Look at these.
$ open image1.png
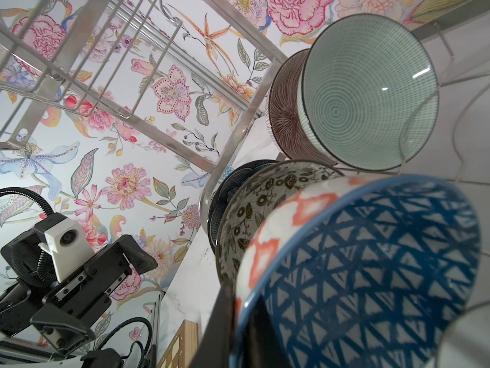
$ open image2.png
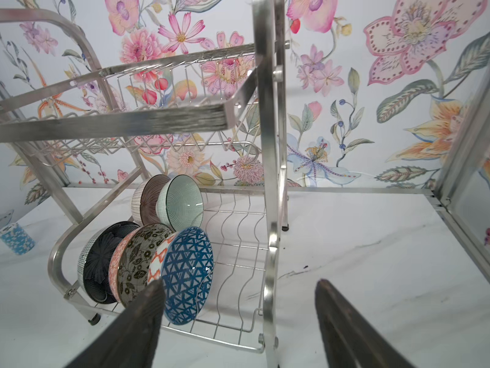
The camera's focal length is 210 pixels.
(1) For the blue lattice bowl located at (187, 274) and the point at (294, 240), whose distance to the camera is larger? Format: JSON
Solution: {"answer": "point at (294, 240)"}
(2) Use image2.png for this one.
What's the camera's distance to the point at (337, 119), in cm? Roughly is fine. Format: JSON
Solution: {"answer_cm": 48}
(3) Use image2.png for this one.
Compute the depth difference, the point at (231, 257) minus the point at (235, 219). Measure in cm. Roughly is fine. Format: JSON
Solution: {"answer_cm": -8}
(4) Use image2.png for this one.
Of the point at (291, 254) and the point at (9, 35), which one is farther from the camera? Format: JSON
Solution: {"answer": "point at (9, 35)"}
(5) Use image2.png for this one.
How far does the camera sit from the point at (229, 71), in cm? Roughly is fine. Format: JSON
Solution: {"answer_cm": 46}
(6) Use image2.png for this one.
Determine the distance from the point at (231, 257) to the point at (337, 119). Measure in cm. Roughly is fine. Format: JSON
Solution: {"answer_cm": 37}
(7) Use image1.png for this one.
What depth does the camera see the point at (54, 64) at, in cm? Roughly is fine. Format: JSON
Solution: {"answer_cm": 18}
